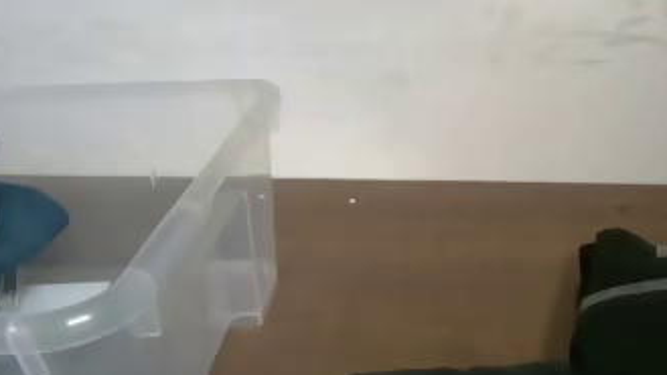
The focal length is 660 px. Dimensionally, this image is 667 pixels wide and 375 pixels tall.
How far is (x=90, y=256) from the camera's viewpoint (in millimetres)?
504

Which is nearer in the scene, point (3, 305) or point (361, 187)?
point (3, 305)

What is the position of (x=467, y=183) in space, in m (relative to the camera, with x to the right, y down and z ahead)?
(0.127, -0.004, 0.612)

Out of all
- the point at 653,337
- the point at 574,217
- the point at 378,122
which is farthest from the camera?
the point at 378,122

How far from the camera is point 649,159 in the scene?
0.57 meters

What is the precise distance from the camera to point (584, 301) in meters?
0.36

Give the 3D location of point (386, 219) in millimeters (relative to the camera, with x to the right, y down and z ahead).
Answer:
(46, 28, 558)

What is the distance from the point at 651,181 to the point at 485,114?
16.9 centimetres

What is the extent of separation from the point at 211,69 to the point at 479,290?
329 millimetres

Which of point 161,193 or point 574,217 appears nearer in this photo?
point 161,193

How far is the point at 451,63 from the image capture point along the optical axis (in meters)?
0.58

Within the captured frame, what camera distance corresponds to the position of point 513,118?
1.917 feet

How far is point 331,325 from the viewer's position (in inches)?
16.76

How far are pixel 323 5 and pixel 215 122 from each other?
196 millimetres

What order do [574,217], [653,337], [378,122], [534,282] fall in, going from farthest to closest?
[378,122]
[574,217]
[534,282]
[653,337]

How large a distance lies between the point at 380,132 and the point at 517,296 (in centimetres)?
23.7

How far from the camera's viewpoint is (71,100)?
1.493 feet

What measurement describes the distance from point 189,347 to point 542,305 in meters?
0.24

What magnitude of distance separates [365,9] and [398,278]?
0.24m

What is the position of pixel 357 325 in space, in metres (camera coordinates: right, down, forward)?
(0.016, 0.089, 0.423)

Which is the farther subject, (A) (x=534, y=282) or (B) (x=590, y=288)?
(A) (x=534, y=282)

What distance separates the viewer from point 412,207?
0.57 m

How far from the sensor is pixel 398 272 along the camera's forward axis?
0.48 metres
